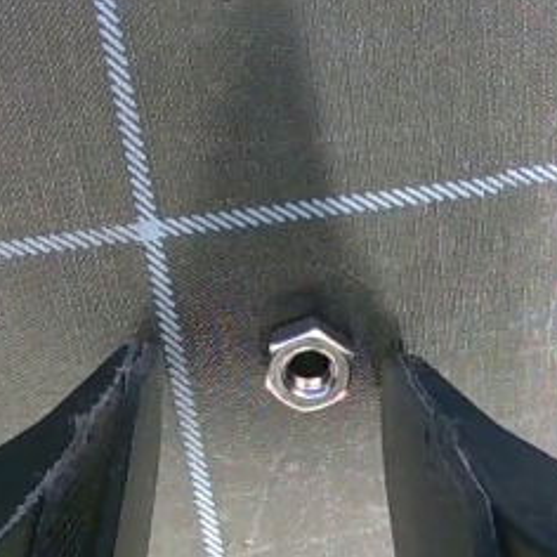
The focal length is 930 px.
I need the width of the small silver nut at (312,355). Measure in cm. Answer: 1.3
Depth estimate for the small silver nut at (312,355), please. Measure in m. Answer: 0.152
